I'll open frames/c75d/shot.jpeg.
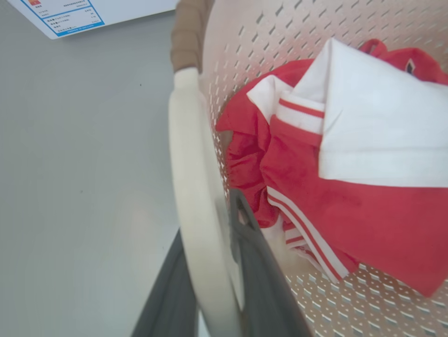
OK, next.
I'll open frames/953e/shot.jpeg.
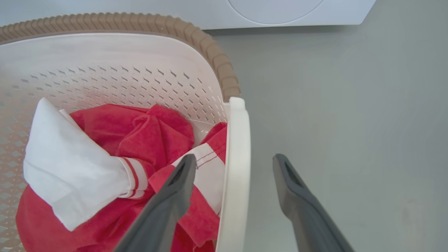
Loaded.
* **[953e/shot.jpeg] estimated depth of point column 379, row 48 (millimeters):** 258
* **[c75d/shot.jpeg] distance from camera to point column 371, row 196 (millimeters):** 125
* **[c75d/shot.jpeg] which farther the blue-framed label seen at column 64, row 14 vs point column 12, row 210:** point column 12, row 210
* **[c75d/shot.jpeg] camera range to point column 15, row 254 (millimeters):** 328
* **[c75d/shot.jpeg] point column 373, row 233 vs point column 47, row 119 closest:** point column 373, row 233
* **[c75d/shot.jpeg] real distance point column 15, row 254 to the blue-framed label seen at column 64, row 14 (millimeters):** 352
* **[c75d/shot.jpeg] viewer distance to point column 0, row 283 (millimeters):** 326
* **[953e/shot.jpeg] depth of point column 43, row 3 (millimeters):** 241
